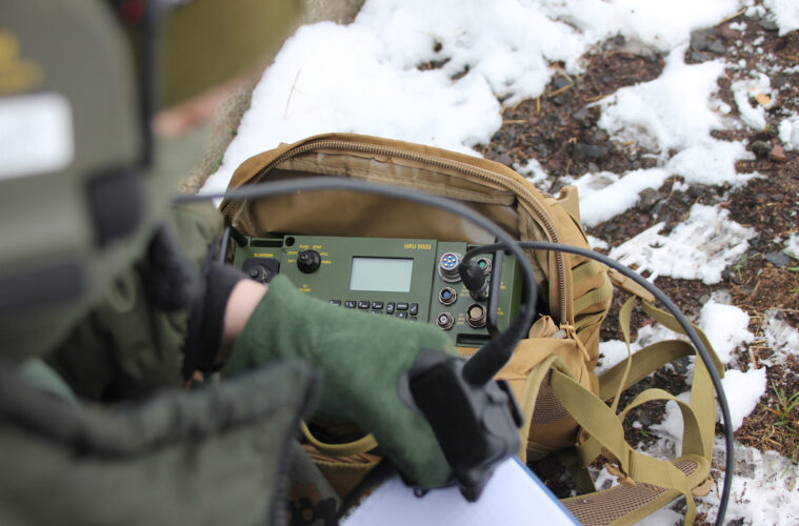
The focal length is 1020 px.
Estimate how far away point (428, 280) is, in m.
1.11
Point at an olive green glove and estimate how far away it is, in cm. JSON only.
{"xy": [352, 368], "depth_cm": 85.6}
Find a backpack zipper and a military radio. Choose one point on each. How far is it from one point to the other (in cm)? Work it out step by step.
Backpack zipper: at (440, 164), depth ~ 109.7 cm
Military radio: at (392, 279), depth ~ 112.2 cm
Offset across the image ~ 13.5 cm
Depth offset = 112.2 - 109.7 = 2.5 cm
Straight-line distance = sqrt(offset across the image**2 + depth offset**2) = sqrt(13.5**2 + 2.5**2) = 13.7 cm
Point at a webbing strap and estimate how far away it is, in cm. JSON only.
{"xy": [699, 380], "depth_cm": 105.5}
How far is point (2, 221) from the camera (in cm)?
60.3
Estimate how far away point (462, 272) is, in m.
1.06
